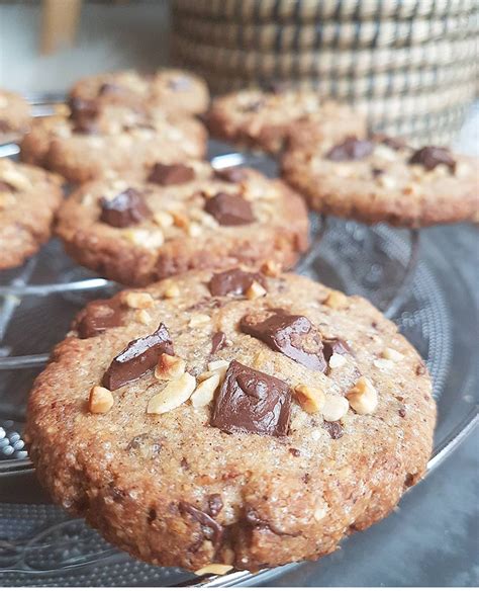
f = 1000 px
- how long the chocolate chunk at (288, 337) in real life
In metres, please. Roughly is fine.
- 0.02 m
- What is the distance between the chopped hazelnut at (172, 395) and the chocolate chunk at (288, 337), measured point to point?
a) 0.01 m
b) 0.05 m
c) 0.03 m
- c)
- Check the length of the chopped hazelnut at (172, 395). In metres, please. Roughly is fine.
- 0.01 m
